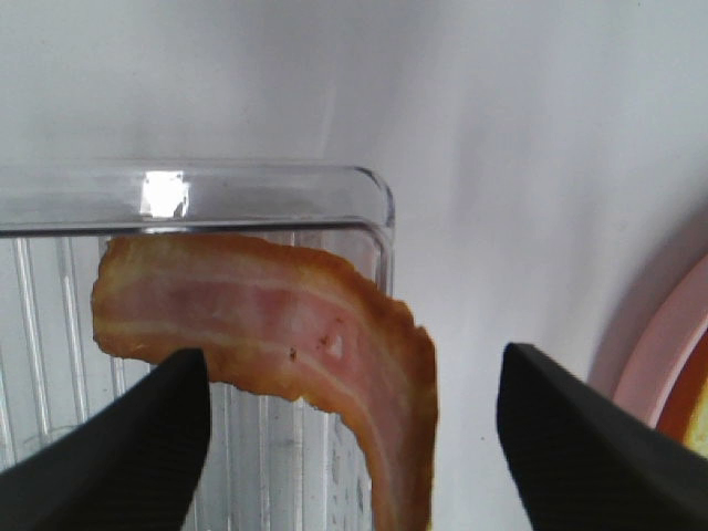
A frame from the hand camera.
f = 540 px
Question: Would the tool's pointing direction hit within 0.3 in of the bacon at 285,323? (Y/N)
Answer: N.

Question: How far to go forward till I'm level with the bacon at 285,323?
Answer: 1.5 in.

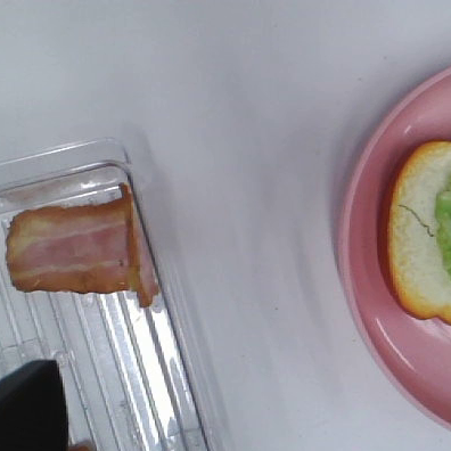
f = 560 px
Question: Would the tool's pointing direction hit within 2 in of the bread slice at 427,293? (Y/N)
Answer: N.

Question: How far to go forward till I'm level with the bread slice at 427,293?
Answer: 6.5 in.

